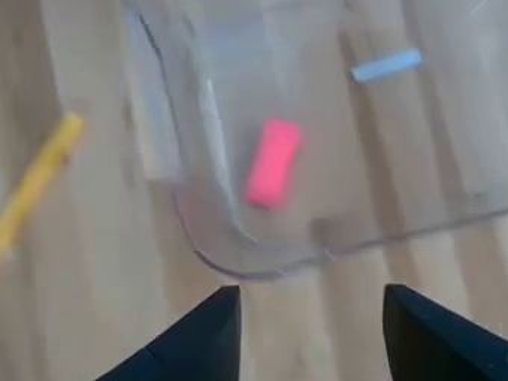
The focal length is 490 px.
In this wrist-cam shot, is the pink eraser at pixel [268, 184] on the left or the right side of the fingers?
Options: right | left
left

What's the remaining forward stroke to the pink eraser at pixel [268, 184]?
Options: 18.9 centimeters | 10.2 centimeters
18.9 centimeters

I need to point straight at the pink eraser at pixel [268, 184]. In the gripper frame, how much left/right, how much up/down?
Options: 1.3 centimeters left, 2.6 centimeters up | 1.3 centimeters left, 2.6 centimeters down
1.3 centimeters left, 2.6 centimeters down

